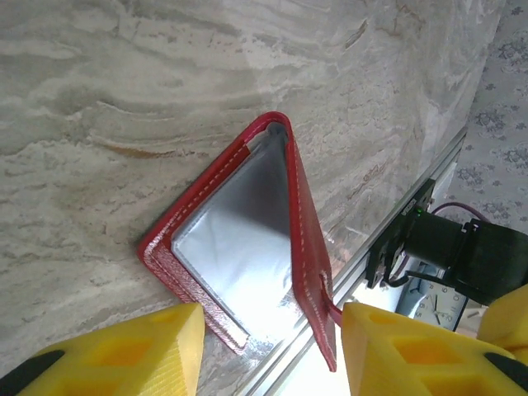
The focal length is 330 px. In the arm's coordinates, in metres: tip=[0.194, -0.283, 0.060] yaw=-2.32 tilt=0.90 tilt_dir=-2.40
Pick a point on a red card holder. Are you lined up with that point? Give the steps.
Red card holder: pixel (204, 249)
Going straight down, the gripper lands at: (172, 255)
Gap right in the picture ≈ 0.015 m
Gap up in the picture ≈ -0.007 m
Picture right, in the arm's axes = (cos(yaw), sin(yaw)) = (cos(-2.32), sin(-2.32)) = (-0.681, -0.732)
Picture up, in the arm's axes = (-sin(yaw), cos(yaw)) = (0.732, -0.681)
Move = gap right · picture right + gap up · picture up = 0.015 · (-0.681, -0.732) + (-0.007) · (0.732, -0.681) = (-0.015, -0.006) m
Goal = tip + move = (0.194, -0.283) + (-0.015, -0.006) = (0.179, -0.289) m
Distance to move = √((-0.015)² + (-0.006)²) = 0.016 m
Lined up (within 0.02 m)? 0.016 < 0.02, so yes
